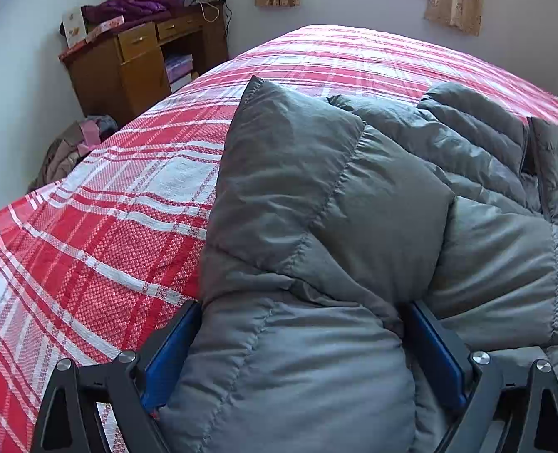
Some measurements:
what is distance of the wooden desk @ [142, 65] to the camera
39.8in
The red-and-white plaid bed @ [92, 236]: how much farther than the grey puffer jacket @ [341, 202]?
2.6in
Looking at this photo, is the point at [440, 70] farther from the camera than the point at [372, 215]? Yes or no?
Yes
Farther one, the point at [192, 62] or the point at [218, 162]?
The point at [192, 62]
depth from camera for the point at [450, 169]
4.8in
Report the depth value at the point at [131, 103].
41.9in
